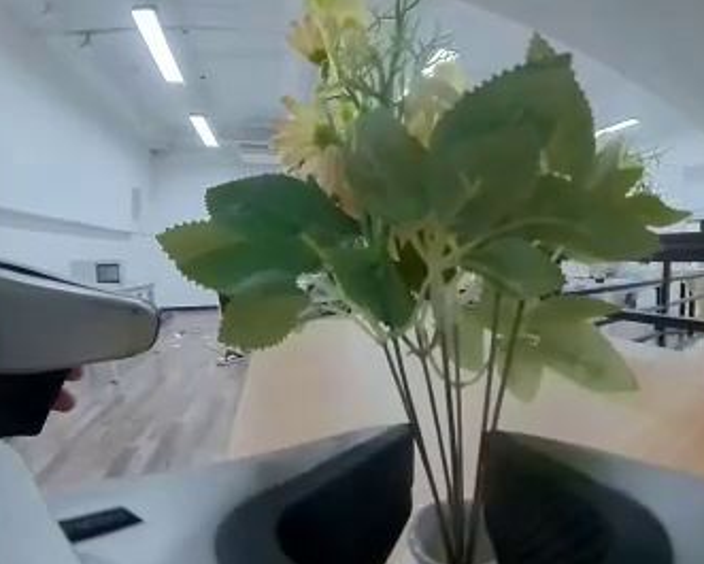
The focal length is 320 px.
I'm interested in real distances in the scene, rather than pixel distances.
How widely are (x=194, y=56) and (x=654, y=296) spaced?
533.8 centimetres

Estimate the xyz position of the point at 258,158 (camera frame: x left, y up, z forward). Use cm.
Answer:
(168.0, 208.1, 551.4)

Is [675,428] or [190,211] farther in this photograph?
[190,211]

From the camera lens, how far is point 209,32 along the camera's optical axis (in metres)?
2.83

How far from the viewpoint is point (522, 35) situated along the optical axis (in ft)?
8.44

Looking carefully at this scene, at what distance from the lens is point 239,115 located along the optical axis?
15.947 feet

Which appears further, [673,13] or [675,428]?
[673,13]

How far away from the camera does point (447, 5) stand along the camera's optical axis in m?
2.38

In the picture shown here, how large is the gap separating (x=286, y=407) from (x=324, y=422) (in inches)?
3.20

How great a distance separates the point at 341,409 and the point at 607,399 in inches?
15.31

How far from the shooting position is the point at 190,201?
5.57m

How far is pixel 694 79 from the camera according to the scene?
46.57 inches

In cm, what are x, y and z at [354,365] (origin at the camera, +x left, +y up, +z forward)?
(-0.1, -17.0, 66.8)

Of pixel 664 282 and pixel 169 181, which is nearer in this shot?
pixel 664 282

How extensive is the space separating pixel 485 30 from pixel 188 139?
5003 millimetres

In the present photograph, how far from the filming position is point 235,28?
9.055 feet

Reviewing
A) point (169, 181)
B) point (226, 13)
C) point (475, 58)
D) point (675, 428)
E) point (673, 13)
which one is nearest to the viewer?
point (675, 428)

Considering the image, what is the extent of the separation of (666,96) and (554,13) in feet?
4.14

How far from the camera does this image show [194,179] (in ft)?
18.24

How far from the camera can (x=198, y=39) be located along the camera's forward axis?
2.92 meters

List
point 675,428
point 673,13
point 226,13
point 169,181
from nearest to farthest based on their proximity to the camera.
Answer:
point 675,428 → point 673,13 → point 226,13 → point 169,181

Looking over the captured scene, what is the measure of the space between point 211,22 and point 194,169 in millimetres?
3221

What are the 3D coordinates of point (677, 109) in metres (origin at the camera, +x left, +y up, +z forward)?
(-2.311, 1.317, 1.383)
